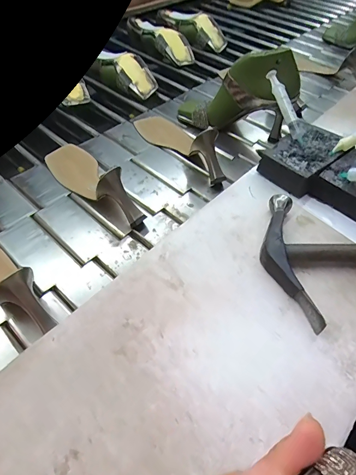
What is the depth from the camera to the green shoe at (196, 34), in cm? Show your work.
Edges: (166, 9), (219, 53)
Physical size across the line of sight ≈ 19.3 cm
Size in pixels = √((219 - 166)² + (53 - 9)²) = 69 px
Focal length ≈ 330 px
Distance from the camera = focal length × physical size / size in pixels = 330 × 19.3 / 69 = 92.3 cm
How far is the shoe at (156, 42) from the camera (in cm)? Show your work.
Edges: (127, 27), (194, 58)
Physical size across the line of sight ≈ 19.1 cm
Size in pixels = √((194 - 127)² + (58 - 27)²) = 74 px
Distance from the camera = focal length × physical size / size in pixels = 330 × 19.1 / 74 = 85.2 cm
